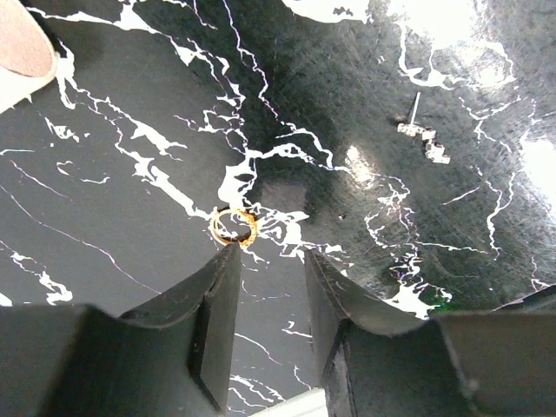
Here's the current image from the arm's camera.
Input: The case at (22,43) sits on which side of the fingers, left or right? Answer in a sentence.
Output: The side of the gripper that the case at (22,43) is on is the left.
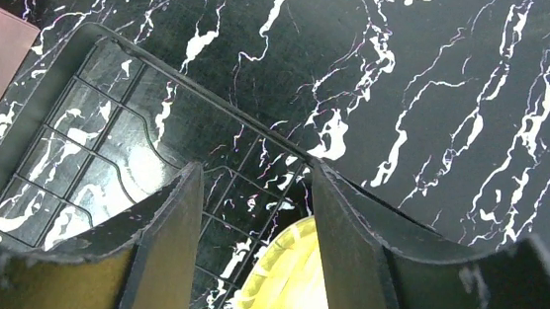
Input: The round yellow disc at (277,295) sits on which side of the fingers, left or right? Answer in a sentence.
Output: The side of the gripper that the round yellow disc at (277,295) is on is the right.
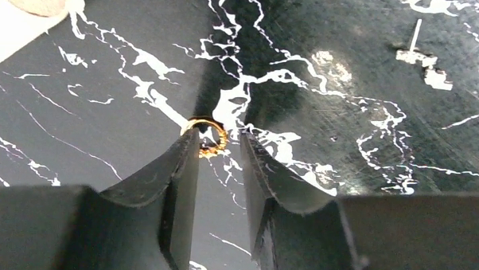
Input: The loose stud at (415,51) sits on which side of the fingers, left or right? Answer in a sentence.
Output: The side of the gripper that the loose stud at (415,51) is on is the right.
